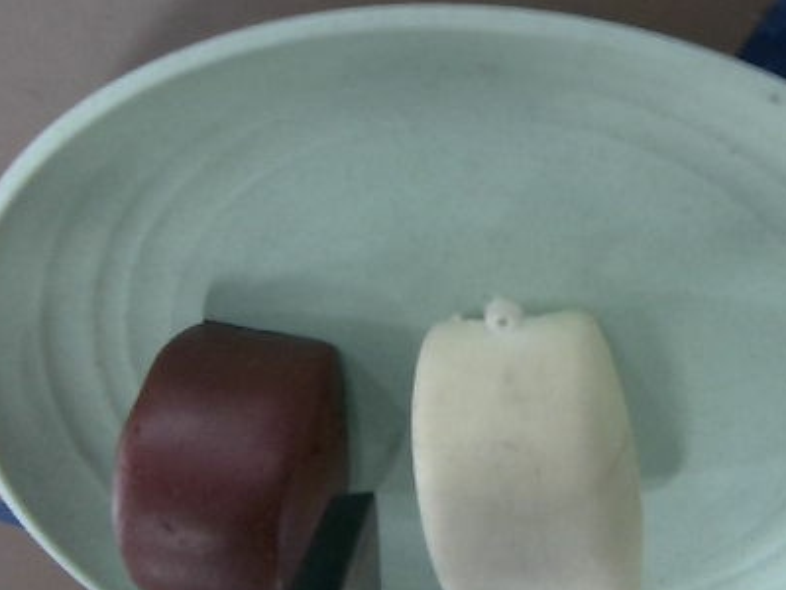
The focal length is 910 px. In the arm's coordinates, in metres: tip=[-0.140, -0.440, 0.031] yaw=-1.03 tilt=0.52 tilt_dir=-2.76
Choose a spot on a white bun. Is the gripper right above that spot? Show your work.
White bun: pixel (527, 459)
Spot straight below the gripper: (590, 530)
Gap right in the image ≈ -0.010 m
Gap up in the image ≈ 0.018 m
Image right, in the arm's axes = (cos(yaw), sin(yaw)) = (cos(-1.03), sin(-1.03)) = (0.515, -0.857)
Image up, in the arm's axes = (-sin(yaw), cos(yaw)) = (0.857, 0.515)
Move = gap right × image right + gap up × image up = -0.010 × (0.515, -0.857) + 0.018 × (0.857, 0.515) = (0.010, 0.018) m
Goal = tip + move = (-0.140, -0.440) + (0.010, 0.018) = (-0.130, -0.422) m
Distance to move = √(0.010² + 0.018²) = 0.021 m
Lined up (within 0.02 m)? 0.021 ≥ 0.02, so no
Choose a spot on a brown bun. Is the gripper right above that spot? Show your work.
Brown bun: pixel (223, 455)
Spot straight below the gripper: (590, 530)
Gap right in the image ≈ -0.065 m
Gap up in the image ≈ 0.010 m
Image right, in the arm's axes = (cos(yaw), sin(yaw)) = (cos(-1.03), sin(-1.03)) = (0.515, -0.857)
Image up, in the arm's axes = (-sin(yaw), cos(yaw)) = (0.857, 0.515)
Move = gap right × image right + gap up × image up = -0.065 × (0.515, -0.857) + 0.010 × (0.857, 0.515) = (-0.025, 0.061) m
Goal = tip + move = (-0.140, -0.440) + (-0.025, 0.061) = (-0.165, -0.379) m
Distance to move = √((-0.025)² + 0.061²) = 0.066 m
Lined up (within 0.02 m)? 0.066 ≥ 0.02, so no
